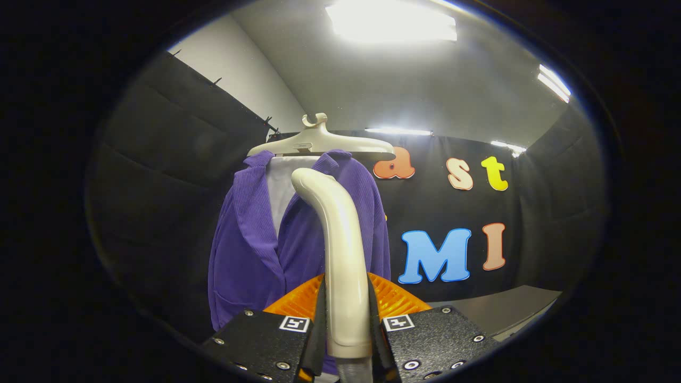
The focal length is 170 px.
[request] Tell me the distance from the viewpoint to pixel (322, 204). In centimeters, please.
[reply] 14.8 centimeters.
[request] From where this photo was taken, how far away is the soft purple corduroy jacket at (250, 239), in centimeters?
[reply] 24.9 centimeters.
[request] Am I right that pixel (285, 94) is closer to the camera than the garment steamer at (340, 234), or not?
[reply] No.
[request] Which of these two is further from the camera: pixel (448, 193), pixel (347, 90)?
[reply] Pixel (347, 90).
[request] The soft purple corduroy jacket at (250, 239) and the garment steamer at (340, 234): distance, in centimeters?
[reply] 20.0 centimeters.
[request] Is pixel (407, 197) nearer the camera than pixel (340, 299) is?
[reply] No.
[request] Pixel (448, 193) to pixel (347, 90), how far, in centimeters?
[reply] 233.2 centimeters.
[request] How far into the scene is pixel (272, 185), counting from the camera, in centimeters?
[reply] 33.4 centimeters.
